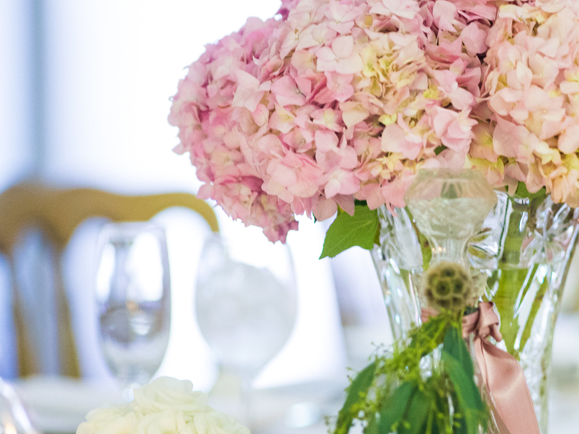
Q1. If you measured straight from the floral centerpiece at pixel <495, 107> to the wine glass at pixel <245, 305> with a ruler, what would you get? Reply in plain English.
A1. I'd say 50.7cm.

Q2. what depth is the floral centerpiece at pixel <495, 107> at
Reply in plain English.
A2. The camera is 97.5cm from the floral centerpiece at pixel <495, 107>.

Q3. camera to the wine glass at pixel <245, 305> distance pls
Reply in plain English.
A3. 142.1cm or so.

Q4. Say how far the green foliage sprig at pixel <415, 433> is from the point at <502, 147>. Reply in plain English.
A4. The distance is about 18.0cm.

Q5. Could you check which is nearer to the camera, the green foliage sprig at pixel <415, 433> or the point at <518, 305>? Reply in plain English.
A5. It looks like the green foliage sprig at pixel <415, 433> is nearer.

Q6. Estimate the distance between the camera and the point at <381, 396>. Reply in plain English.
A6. 93.5cm or so.

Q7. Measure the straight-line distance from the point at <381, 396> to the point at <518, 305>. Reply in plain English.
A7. About 15.6cm.

